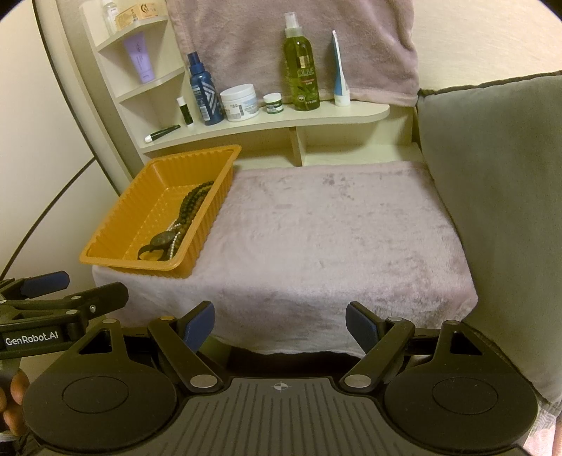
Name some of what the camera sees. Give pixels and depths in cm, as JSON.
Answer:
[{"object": "black wristwatch", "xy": [159, 242], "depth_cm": 34.5}, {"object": "grey-green cushion", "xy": [497, 195], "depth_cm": 20.7}, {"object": "orange plastic tray", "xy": [116, 225], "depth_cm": 38.9}, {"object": "cream shelf", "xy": [263, 120], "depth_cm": 40.8}, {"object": "green olive bottle", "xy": [301, 66], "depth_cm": 34.8}, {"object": "pale lilac towel", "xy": [334, 228], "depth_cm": 34.1}]

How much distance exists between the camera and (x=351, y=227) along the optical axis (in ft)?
1.103

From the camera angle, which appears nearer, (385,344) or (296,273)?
(385,344)

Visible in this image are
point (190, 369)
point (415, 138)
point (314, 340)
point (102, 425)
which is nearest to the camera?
point (102, 425)

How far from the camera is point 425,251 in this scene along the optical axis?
28.4cm

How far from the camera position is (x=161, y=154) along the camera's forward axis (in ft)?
1.669

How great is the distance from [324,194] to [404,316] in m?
0.215

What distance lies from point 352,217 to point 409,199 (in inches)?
3.75

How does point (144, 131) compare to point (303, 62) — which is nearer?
point (303, 62)

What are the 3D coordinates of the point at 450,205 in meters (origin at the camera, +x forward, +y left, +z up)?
(0.303, -0.233, 0.050)

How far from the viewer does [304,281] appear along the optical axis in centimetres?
29.5

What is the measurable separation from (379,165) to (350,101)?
12.6cm

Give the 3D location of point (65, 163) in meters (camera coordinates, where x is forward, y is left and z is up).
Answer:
(0.460, 0.525, 0.192)

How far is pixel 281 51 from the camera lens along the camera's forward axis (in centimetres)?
36.4

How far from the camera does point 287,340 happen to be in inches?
13.39

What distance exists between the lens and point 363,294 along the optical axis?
271mm

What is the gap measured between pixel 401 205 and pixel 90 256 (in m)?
0.479

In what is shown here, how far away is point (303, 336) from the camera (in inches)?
12.86
